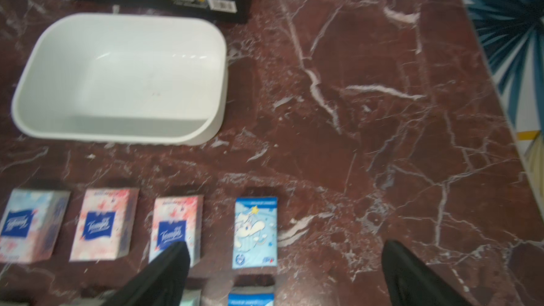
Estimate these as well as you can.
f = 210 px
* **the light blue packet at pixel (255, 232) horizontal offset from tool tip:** Left 4cm.
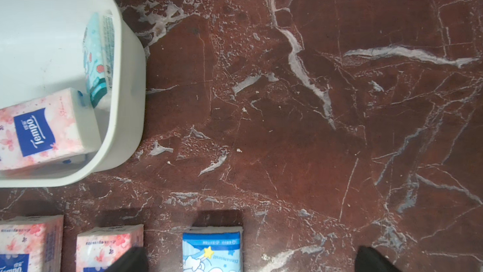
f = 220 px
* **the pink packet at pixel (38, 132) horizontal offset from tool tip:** Left 18cm.
